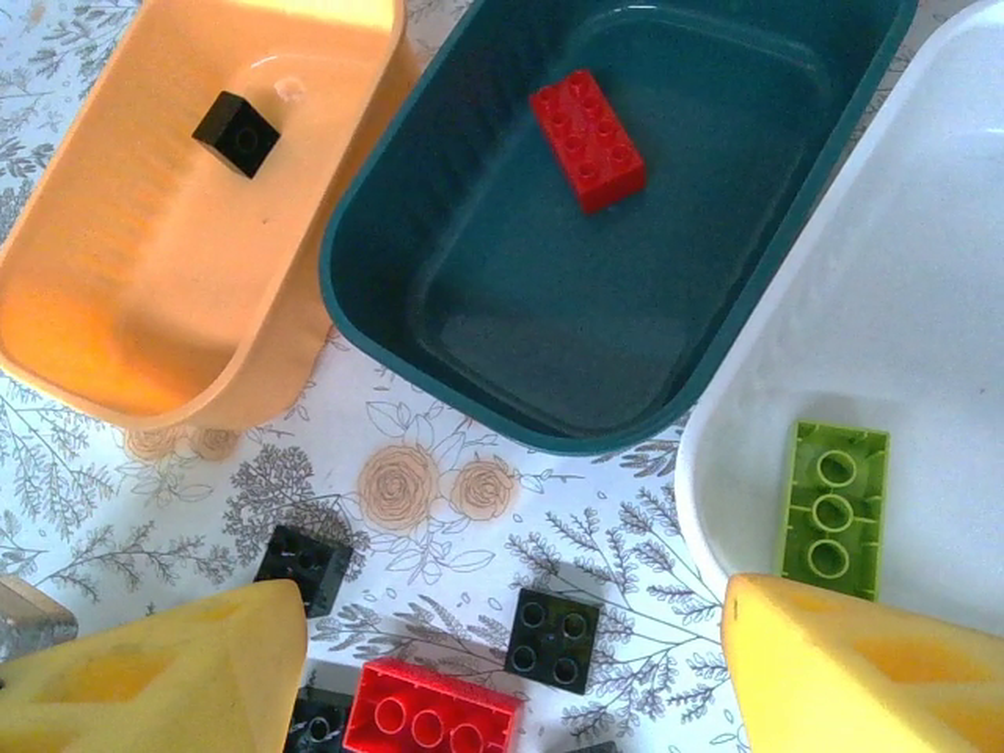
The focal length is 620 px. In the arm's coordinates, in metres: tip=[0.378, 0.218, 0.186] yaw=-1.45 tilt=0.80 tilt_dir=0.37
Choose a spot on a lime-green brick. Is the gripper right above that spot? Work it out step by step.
Lime-green brick: at (830, 505)
Spot straight below the gripper: (618, 593)
Error right in the picture ≈ 0.080 m
Error up in the picture ≈ 0.029 m
Picture right, in the arm's axes = (cos(yaw), sin(yaw)) = (cos(-1.45), sin(-1.45)) = (0.121, -0.993)
Picture up, in the arm's axes = (-sin(yaw), cos(yaw)) = (0.993, 0.121)
Move = error right * picture right + error up * picture up = 0.080 * (0.121, -0.993) + 0.029 * (0.993, 0.121) = (0.038, -0.076) m
Target = tip + move = (0.378, 0.218) + (0.038, -0.076) = (0.416, 0.142) m
Distance to move = sqrt(0.038^2 + (-0.076)^2) = 0.085 m
Lined up (within 0.02 m)? 0.085 >= 0.02, so no
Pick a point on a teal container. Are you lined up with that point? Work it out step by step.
Teal container: at (472, 300)
Spot straight below the gripper: (618, 593)
Error right in the picture ≈ -0.058 m
Error up in the picture ≈ 0.135 m
Picture right, in the arm's axes = (cos(yaw), sin(yaw)) = (cos(-1.45), sin(-1.45)) = (0.121, -0.993)
Picture up, in the arm's axes = (-sin(yaw), cos(yaw)) = (0.993, 0.121)
Move = error right * picture right + error up * picture up = -0.058 * (0.121, -0.993) + 0.135 * (0.993, 0.121) = (0.127, 0.074) m
Target = tip + move = (0.378, 0.218) + (0.127, 0.074) = (0.505, 0.292) m
Distance to move = sqrt(0.127^2 + 0.074^2) = 0.147 m
Lined up (within 0.02 m)? 0.147 >= 0.02, so no
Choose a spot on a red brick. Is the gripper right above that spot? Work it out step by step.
Red brick: at (432, 720)
Spot straight below the gripper: (618, 593)
Error right in the picture ≈ -0.073 m
Error up in the picture ≈ -0.045 m
Picture right, in the arm's axes = (cos(yaw), sin(yaw)) = (cos(-1.45), sin(-1.45)) = (0.121, -0.993)
Picture up, in the arm's axes = (-sin(yaw), cos(yaw)) = (0.993, 0.121)
Move = error right * picture right + error up * picture up = -0.073 * (0.121, -0.993) + (-0.045) * (0.993, 0.121) = (-0.054, 0.067) m
Target = tip + move = (0.378, 0.218) + (-0.054, 0.067) = (0.324, 0.285) m
Distance to move = sqrt((-0.054)^2 + 0.067^2) = 0.086 m
Lined up (within 0.02 m)? 0.086 >= 0.02, so no
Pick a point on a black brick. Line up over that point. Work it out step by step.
Black brick: at (552, 637)
Spot straight below the gripper: (618, 593)
Error right in the picture ≈ -0.024 m
Error up in the picture ≈ -0.015 m
Picture right, in the arm's axes = (cos(yaw), sin(yaw)) = (cos(-1.45), sin(-1.45)) = (0.121, -0.993)
Picture up, in the arm's axes = (-sin(yaw), cos(yaw)) = (0.993, 0.121)
Move = error right * picture right + error up * picture up = -0.024 * (0.121, -0.993) + (-0.015) * (0.993, 0.121) = (-0.018, 0.022) m
Target = tip + move = (0.378, 0.218) + (-0.018, 0.022) = (0.360, 0.240) m
Distance to move = sqrt((-0.018)^2 + 0.022^2) = 0.028 m
Lined up before the move (within 0.02 m)? 0.028 >= 0.02, so no
